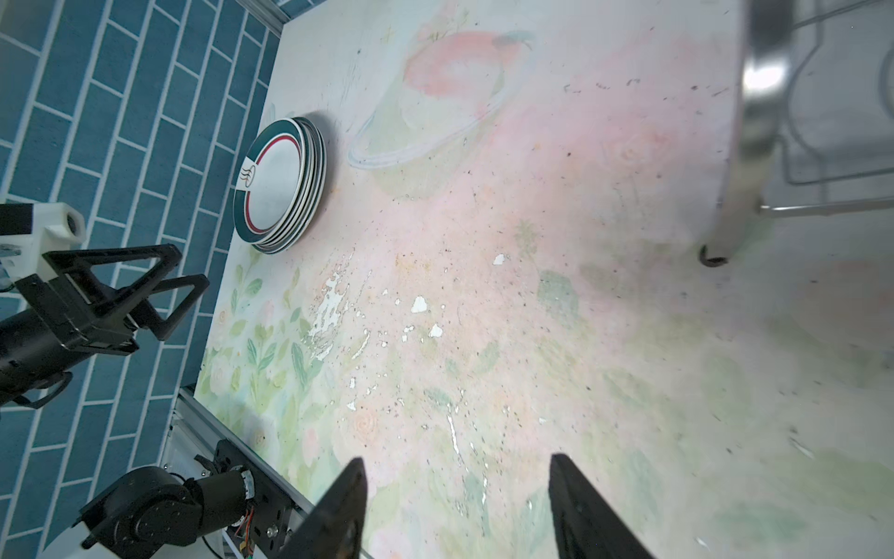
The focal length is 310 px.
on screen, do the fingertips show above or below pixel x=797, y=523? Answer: above
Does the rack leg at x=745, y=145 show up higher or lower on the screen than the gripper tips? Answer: higher
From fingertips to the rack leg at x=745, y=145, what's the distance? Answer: 0.16 metres
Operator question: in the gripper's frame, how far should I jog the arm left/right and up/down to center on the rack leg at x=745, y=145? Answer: right: 0.12 metres and up: 0.08 metres
